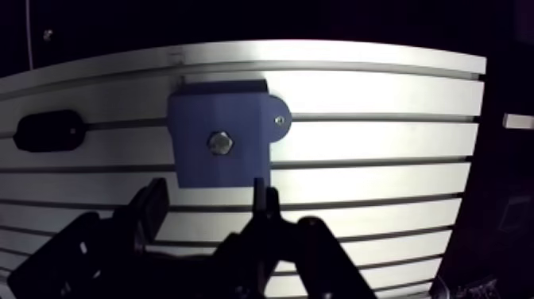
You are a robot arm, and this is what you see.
width of the small shiny bolt near (219, 141)? A rough figure will do.
Answer:
2 centimeters
Give the depth of the small shiny bolt near (219, 141) relative to the camera. A rough figure will do.
Answer:
22 centimeters
